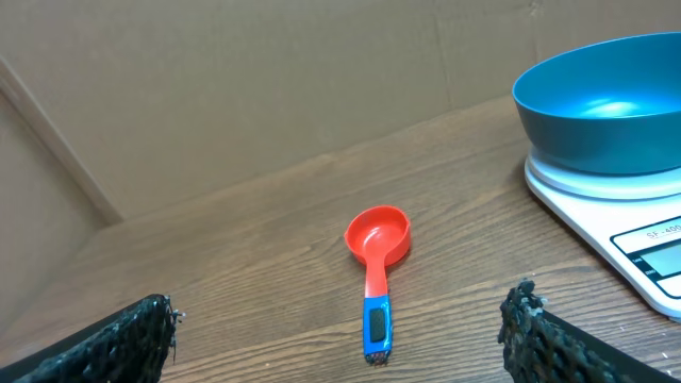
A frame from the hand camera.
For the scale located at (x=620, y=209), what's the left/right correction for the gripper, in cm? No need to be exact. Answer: Maybe 22 cm right.
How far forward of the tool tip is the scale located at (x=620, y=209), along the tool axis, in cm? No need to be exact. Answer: Something like 16 cm.
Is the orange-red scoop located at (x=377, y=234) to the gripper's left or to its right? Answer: Looks like right.
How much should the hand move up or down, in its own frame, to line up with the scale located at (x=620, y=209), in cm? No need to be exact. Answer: Go 6 cm down.
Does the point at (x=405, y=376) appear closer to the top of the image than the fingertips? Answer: No.
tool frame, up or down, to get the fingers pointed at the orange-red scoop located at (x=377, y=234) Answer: It's down.
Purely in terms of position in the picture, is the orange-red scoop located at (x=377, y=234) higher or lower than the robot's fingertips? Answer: In the picture, the orange-red scoop located at (x=377, y=234) appears higher than the robot's fingertips.
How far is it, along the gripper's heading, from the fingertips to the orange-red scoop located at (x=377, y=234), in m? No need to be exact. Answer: 0.23 m ahead.
